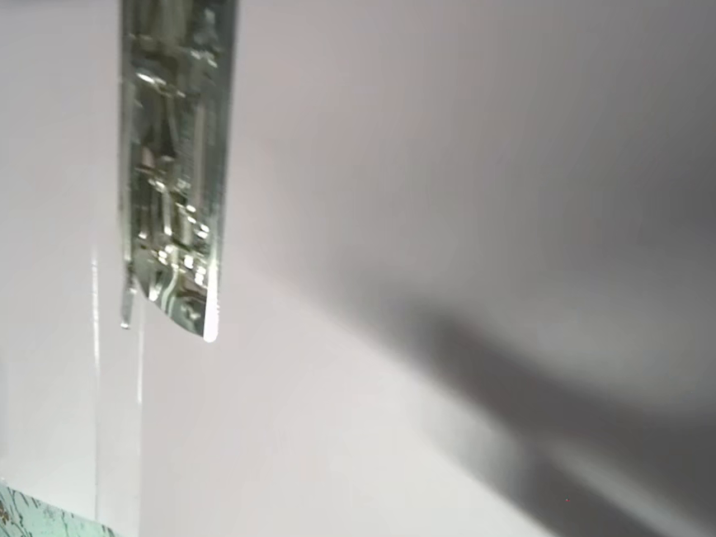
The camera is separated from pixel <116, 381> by 18.5 cm.
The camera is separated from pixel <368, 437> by 13.0 cm.
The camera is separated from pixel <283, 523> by 15.4 cm.
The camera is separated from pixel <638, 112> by 8.7 cm.
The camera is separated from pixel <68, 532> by 24.9 cm.
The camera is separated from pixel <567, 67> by 8.8 cm.
